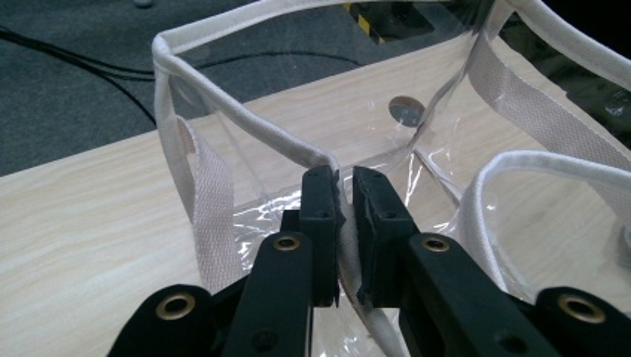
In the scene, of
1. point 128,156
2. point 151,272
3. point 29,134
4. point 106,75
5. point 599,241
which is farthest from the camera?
point 106,75

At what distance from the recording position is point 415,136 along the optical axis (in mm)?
377

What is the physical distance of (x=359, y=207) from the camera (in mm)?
95

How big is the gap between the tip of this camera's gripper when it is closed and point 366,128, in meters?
0.274

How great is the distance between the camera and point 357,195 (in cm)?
9.9

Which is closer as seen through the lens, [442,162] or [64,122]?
[442,162]

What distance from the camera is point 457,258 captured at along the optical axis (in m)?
0.068

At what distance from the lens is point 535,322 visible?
59mm

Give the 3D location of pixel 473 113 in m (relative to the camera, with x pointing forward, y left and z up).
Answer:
(0.409, -0.201, 0.083)

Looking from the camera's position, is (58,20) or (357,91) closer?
(357,91)

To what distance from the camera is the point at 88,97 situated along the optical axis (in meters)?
1.103

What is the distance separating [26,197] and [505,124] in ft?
1.680

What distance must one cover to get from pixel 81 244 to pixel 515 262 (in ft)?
1.275

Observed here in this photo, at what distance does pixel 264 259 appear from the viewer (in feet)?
0.222

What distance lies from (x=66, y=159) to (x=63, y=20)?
137.2 centimetres

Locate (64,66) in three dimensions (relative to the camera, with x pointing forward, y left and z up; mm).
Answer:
(1151, 901, 406)

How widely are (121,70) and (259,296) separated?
54.74 inches

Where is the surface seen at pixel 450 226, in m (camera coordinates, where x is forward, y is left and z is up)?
(0.319, -0.133, -0.047)

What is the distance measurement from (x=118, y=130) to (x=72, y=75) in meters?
0.306

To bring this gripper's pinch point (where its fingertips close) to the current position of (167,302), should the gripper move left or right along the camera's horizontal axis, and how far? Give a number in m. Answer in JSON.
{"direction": "left", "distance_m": 0.037}

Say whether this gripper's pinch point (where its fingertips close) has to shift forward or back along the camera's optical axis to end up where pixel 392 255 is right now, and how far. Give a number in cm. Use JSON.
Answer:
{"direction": "back", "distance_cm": 3.4}

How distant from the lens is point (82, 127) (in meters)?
1.046

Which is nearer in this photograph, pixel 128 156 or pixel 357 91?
pixel 128 156

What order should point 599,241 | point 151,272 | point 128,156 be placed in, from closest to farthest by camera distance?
point 151,272 → point 128,156 → point 599,241

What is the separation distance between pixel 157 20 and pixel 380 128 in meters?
1.356

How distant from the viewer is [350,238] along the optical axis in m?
0.092

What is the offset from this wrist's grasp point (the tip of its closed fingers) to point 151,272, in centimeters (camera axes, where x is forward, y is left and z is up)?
(14.2, 14.0, -6.7)
